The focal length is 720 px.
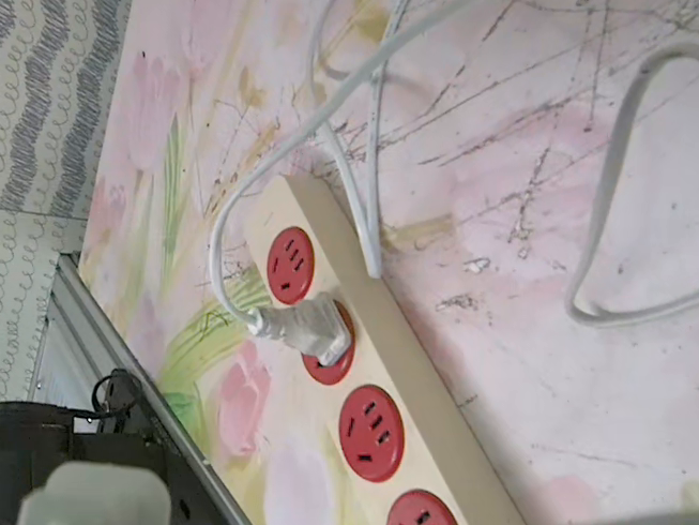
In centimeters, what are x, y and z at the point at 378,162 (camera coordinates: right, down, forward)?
(1.1, -4.7, 37.9)

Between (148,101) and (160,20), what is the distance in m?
0.064

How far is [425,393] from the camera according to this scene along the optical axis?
32.7 cm

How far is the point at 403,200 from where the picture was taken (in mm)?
365

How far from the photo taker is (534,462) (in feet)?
1.005

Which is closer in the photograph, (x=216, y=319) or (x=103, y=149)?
(x=216, y=319)

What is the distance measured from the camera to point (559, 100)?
30.9 cm

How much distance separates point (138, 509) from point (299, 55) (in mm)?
364

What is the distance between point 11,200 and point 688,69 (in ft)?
1.985

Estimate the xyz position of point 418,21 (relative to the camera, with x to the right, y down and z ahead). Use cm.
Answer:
(2.9, -10.7, 36.3)

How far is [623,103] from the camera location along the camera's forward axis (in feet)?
0.955

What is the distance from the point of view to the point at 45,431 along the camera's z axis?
0.441 metres

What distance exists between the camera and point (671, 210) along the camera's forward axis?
277 millimetres

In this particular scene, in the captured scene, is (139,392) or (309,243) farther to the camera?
(139,392)

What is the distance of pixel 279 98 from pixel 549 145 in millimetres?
187

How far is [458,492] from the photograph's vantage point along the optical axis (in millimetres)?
298

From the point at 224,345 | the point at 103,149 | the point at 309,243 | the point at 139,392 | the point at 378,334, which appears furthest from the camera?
the point at 103,149

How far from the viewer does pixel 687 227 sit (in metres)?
0.273

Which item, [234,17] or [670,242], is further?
[234,17]

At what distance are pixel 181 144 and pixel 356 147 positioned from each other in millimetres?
201

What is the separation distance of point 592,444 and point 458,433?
0.050 metres

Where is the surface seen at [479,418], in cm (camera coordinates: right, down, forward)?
(4.7, 5.8, 32.5)

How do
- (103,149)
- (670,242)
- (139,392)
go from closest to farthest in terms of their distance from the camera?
(670,242)
(139,392)
(103,149)
